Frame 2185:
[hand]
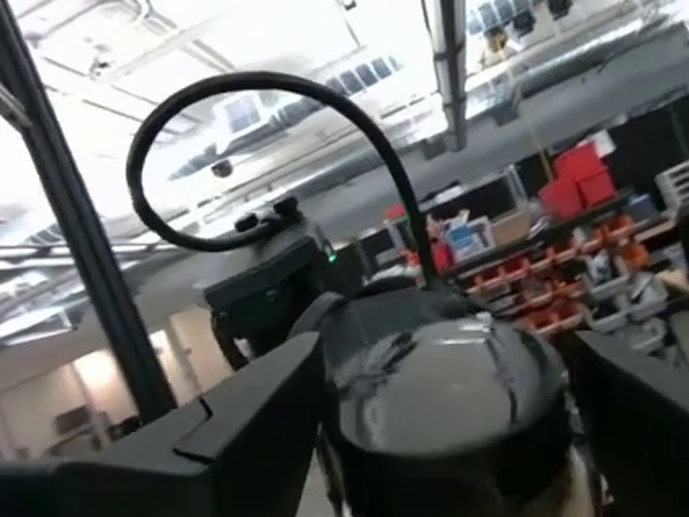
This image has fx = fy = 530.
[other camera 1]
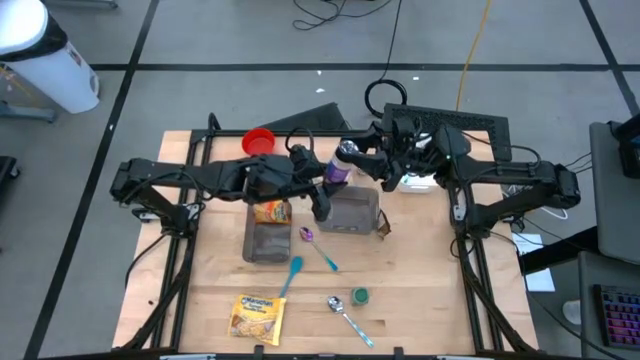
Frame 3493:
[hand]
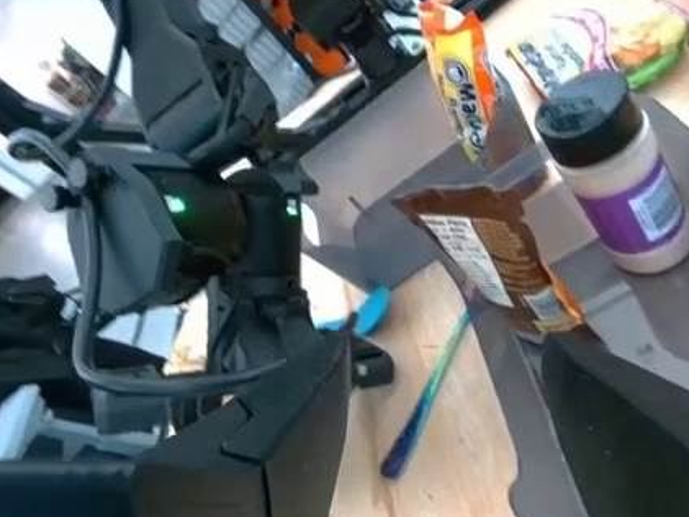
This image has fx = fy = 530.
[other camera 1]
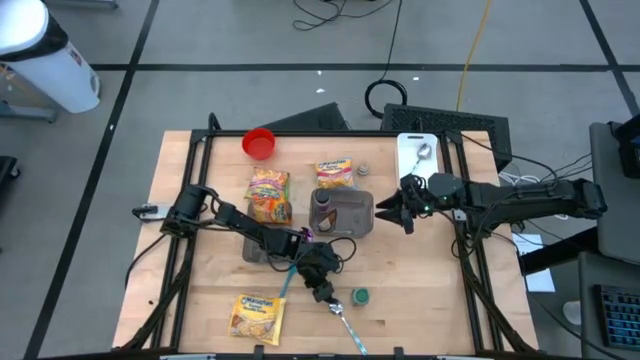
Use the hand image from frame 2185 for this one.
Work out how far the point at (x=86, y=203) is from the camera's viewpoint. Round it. 0.7 m
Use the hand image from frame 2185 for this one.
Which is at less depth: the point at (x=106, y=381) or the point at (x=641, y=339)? the point at (x=641, y=339)
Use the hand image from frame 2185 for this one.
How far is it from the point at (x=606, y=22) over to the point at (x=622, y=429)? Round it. 5.2 m
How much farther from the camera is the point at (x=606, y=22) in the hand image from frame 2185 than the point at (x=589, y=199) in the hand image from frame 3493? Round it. 4.1 m
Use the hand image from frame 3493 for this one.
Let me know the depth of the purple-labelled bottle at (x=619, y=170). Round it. 0.2 m
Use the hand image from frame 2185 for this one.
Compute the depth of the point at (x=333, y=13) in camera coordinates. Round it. 3.6 m
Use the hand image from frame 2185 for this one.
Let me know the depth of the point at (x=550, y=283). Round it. 2.1 m
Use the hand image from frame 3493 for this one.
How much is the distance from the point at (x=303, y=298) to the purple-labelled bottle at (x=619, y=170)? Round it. 0.2 m
